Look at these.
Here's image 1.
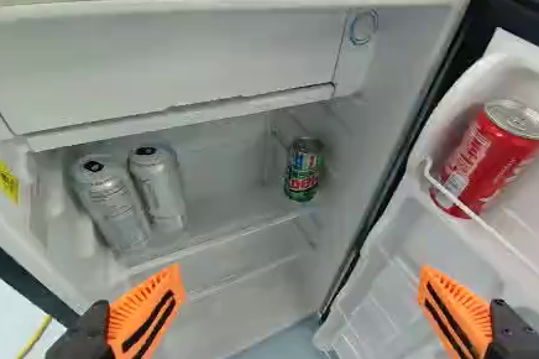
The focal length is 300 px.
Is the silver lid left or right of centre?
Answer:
right
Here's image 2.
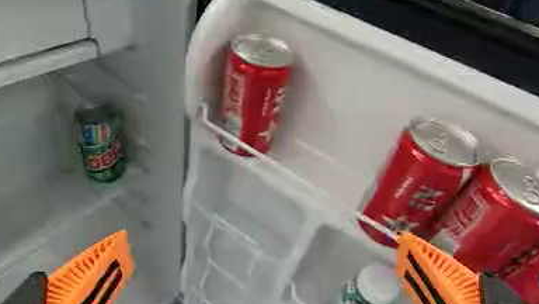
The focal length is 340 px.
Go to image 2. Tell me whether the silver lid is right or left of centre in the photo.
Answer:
right
